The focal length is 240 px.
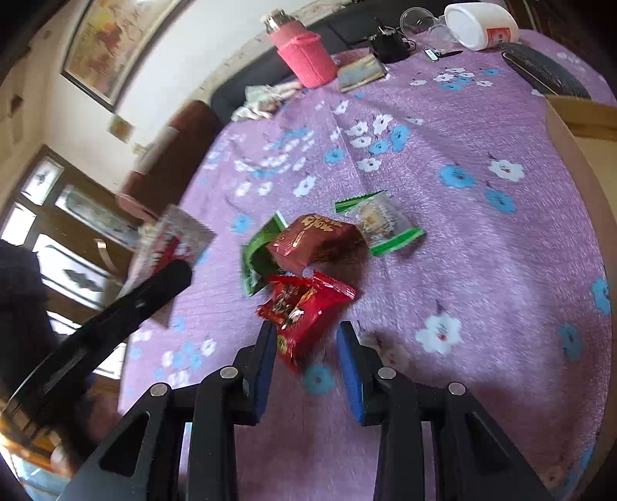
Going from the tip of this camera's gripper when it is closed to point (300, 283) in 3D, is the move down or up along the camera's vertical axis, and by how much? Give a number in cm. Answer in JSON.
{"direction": "up", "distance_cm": 2.5}

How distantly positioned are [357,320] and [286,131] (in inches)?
12.24

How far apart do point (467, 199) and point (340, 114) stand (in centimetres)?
20.3

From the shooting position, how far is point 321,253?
0.140 metres

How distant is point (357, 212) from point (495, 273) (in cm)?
9.1

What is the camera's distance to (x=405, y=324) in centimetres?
12.2

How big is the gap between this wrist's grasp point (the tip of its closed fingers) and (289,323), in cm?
2.5

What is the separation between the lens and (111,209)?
2334 millimetres

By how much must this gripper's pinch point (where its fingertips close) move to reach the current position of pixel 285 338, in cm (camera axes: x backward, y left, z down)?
(-2.0, 1.3, 1.0)

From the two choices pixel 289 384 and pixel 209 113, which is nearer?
pixel 289 384

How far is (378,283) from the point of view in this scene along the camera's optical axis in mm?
142

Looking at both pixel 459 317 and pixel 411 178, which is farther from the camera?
pixel 411 178

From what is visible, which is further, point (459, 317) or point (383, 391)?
point (459, 317)

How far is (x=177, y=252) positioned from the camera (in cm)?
13.4

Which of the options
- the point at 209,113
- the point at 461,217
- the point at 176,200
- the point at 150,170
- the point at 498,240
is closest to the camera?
the point at 498,240

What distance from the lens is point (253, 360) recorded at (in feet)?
0.283

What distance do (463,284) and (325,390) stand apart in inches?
4.05

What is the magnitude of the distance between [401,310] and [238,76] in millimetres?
1645

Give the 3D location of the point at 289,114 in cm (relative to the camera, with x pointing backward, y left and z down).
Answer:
(-35.0, 2.7, -26.4)

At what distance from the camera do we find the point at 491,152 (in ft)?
0.390

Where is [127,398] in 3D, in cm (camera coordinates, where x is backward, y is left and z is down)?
(-28.7, 32.1, 24.0)

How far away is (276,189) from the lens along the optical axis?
0.830 ft

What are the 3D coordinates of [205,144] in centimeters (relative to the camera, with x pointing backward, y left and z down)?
(-135.3, 67.4, -82.4)

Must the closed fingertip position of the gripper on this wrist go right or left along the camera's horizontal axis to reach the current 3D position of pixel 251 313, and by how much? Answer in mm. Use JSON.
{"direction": "left", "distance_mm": 46}

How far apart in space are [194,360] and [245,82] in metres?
1.545

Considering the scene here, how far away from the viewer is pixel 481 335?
93mm

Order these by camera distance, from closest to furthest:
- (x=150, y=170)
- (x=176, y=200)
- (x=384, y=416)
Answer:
(x=384, y=416) < (x=150, y=170) < (x=176, y=200)
